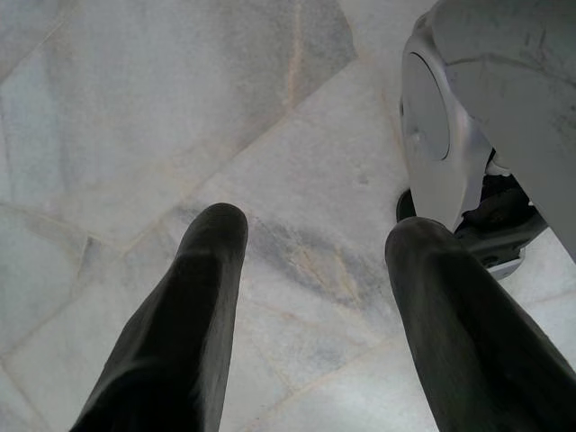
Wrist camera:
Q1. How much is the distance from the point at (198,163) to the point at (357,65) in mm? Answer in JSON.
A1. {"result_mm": 258}

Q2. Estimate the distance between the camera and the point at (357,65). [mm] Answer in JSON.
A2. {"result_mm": 480}

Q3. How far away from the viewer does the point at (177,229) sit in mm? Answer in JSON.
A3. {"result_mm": 548}

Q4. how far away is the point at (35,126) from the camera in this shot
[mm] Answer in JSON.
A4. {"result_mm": 577}

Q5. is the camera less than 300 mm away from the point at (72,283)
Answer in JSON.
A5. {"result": false}

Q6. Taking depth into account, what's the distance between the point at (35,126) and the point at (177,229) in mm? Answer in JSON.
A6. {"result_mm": 286}

